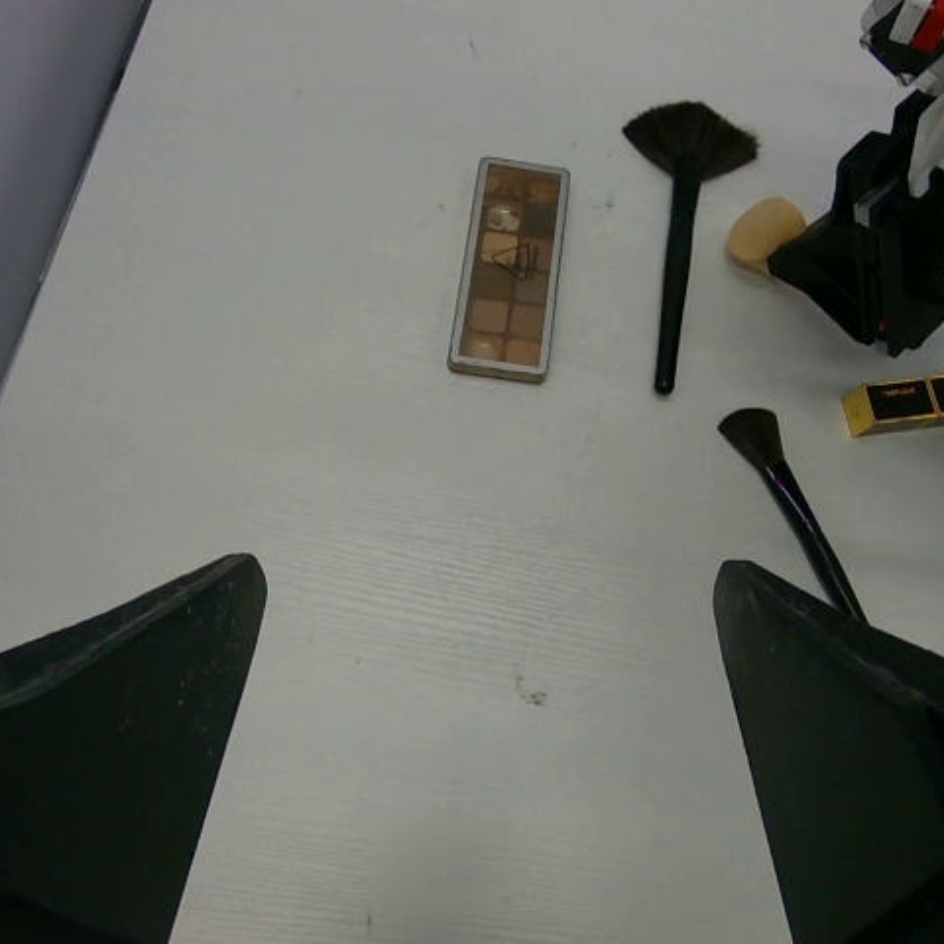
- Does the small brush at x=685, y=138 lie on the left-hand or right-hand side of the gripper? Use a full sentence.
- Relative to the end effector, the small brush at x=685, y=138 falls on the right.
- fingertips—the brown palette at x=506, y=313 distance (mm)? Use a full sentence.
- Measured from the fingertips, the brown palette at x=506, y=313 is 275 mm away.
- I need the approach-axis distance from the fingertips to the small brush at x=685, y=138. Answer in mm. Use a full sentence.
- Looking down the gripper's axis, the fingertips are behind the small brush at x=685, y=138 by 354 mm.
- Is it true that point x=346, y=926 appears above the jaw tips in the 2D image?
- No.
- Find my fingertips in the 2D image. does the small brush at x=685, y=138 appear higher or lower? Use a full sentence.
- The small brush at x=685, y=138 is higher in the 2D image.
